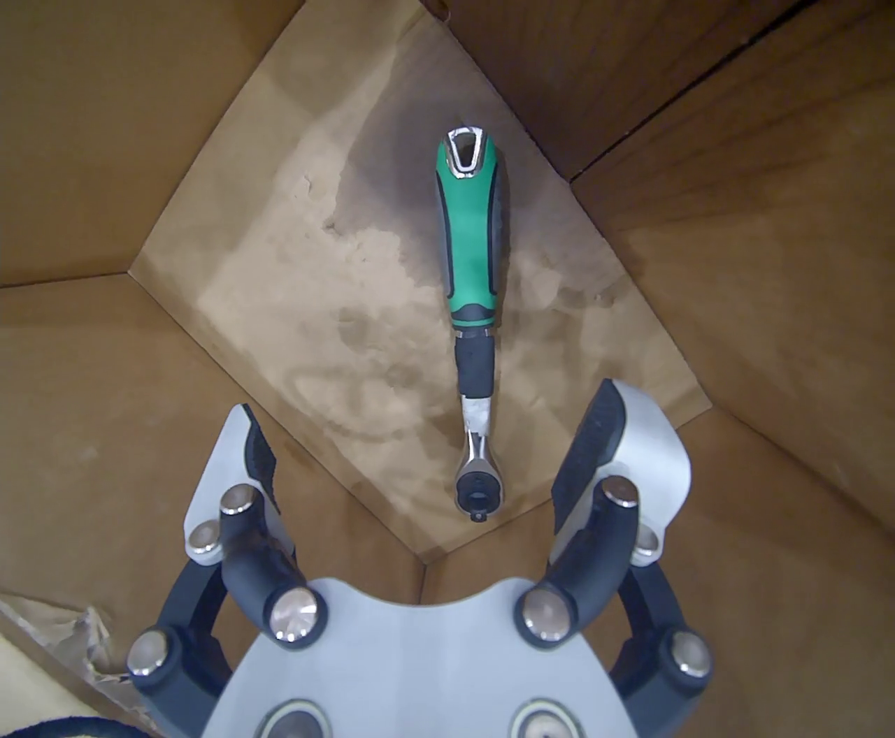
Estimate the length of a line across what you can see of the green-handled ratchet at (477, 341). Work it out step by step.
Real size: about 20.0 cm
Edges: (465, 127), (487, 518)
Size in the image = sqrt((487 - 465)^2 + (518 - 127)^2) = 392 px
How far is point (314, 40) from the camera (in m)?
0.147
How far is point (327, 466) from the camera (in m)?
0.232
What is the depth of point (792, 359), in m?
0.089
